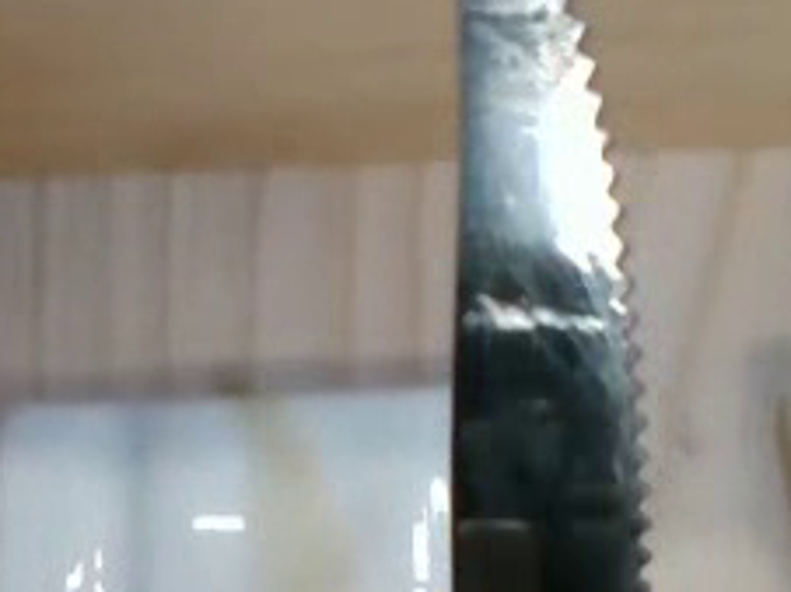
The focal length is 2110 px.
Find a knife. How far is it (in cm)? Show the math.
Pixel: (547, 464)
Opposite edges: (452, 431), (637, 430)
Span in the image = √((637 - 452)² + (431 - 430)²) = 185 px
Actual span ≈ 1.4 cm
Distance = focal length × actual span / span in the image = 2110 × 1.4 / 185 = 16.0 cm
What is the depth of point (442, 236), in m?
0.378
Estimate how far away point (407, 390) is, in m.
0.357
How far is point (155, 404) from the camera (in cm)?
36.4
